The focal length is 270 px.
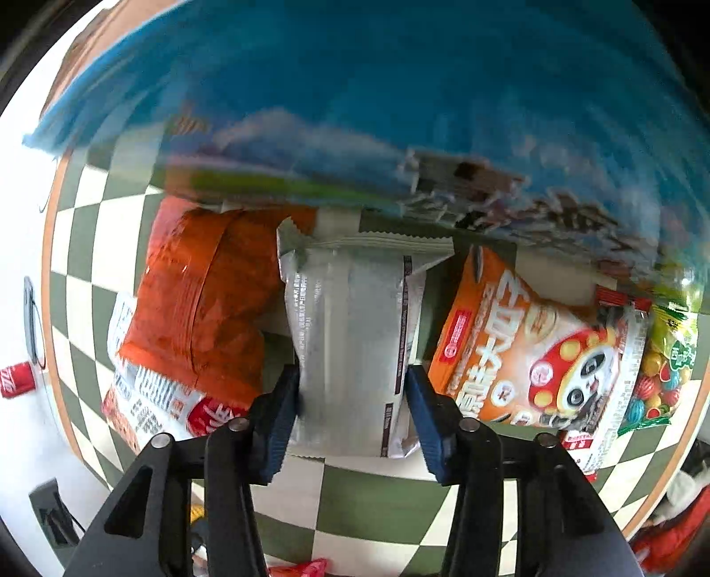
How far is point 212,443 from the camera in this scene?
66mm

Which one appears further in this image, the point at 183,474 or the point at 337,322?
the point at 337,322

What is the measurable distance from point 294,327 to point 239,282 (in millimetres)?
46

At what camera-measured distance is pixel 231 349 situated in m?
0.13

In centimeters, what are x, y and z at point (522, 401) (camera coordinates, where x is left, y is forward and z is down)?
(-9.7, 12.6, 5.7)

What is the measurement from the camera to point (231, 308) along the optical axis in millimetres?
132

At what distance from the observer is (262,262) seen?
0.14 m

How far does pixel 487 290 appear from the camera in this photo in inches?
4.94

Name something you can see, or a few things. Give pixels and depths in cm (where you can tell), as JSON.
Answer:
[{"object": "orange packet", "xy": [204, 306], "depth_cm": 12.5}, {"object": "candy bag", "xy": [666, 369]}, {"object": "large blue bag", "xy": [400, 89]}, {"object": "orange panda bag", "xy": [533, 355], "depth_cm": 12.2}, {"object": "silver-white packet", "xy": [351, 337], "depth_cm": 11.0}]

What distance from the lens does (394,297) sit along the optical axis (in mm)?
110

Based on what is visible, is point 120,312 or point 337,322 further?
point 120,312

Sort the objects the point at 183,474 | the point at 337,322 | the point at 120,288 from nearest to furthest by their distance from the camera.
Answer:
the point at 183,474
the point at 337,322
the point at 120,288

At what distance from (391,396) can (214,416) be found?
0.12m

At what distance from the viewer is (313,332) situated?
0.11 m

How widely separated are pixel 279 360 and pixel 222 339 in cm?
3.9

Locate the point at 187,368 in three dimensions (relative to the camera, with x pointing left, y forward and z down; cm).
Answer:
(8.7, 12.3, 3.6)

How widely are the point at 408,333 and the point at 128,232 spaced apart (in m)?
0.22

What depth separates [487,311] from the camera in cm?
12.6
